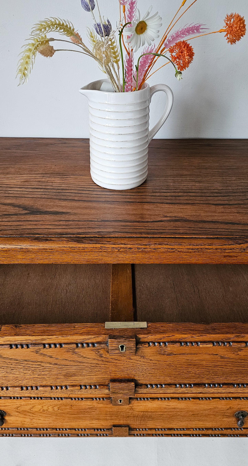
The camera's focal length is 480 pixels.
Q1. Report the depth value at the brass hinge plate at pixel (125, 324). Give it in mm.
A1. approx. 808 millimeters

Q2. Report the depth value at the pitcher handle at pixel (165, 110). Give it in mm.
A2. approx. 942 millimeters

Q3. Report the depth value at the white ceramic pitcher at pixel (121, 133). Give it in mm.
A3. approx. 867 millimeters

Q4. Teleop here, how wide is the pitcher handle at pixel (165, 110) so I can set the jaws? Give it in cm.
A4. approx. 4.5 centimeters

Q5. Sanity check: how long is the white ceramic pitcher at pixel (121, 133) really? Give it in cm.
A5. approx. 17.8 centimeters

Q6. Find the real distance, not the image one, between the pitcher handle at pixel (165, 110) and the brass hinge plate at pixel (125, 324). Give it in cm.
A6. approx. 42.5 centimeters

